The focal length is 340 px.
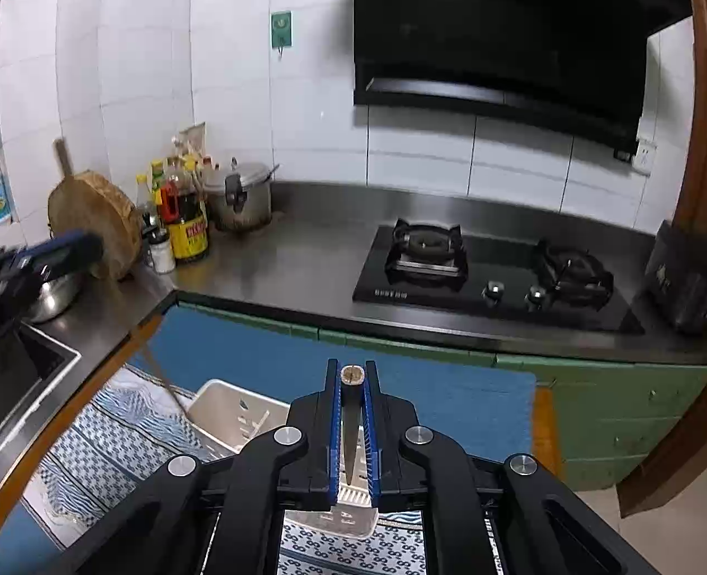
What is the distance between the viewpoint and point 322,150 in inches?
41.20

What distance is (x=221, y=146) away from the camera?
43.19 inches

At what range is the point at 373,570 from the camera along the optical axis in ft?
0.872

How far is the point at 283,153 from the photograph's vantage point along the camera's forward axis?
1.074 m

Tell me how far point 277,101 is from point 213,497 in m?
1.149

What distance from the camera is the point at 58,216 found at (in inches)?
27.17

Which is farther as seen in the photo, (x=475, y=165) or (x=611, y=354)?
(x=475, y=165)

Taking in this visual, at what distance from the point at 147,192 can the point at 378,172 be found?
72.5 cm

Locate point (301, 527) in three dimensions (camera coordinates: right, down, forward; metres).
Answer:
(-0.057, 0.269, 0.310)

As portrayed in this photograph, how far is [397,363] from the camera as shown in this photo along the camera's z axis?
0.520 metres

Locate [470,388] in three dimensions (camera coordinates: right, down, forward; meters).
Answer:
(0.174, 0.150, 0.470)

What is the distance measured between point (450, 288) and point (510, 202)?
42.7 cm

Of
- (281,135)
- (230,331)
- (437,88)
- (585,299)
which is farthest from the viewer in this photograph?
(281,135)

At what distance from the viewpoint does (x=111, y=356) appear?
0.559m

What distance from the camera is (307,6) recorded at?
78.6 centimetres

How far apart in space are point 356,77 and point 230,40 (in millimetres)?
487

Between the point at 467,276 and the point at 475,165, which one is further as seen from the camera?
the point at 475,165

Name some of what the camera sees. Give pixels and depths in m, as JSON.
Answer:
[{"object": "holder", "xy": [238, 417], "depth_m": 0.336}, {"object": "patterned cloth", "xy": [116, 439], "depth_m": 0.371}]
